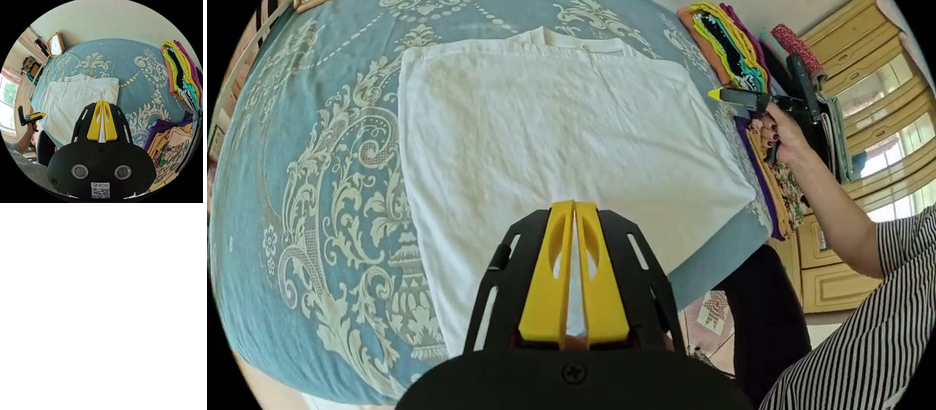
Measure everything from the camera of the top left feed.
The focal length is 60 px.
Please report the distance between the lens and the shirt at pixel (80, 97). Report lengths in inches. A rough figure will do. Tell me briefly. From the lens, the shirt at pixel (80, 97) is about 14 in away.
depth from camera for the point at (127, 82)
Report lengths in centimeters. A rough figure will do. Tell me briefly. Looking through the camera, the point at (127, 82) is about 31 cm away.
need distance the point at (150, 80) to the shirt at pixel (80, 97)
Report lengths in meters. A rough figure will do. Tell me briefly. distance from the point at (150, 80) to the shirt at pixel (80, 97) is roughly 0.44 m
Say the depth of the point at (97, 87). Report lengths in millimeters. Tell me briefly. The range from the camera to the point at (97, 87) is 330 mm.
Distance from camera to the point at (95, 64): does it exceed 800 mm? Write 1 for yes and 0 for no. 0
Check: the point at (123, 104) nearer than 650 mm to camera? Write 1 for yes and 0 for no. 1
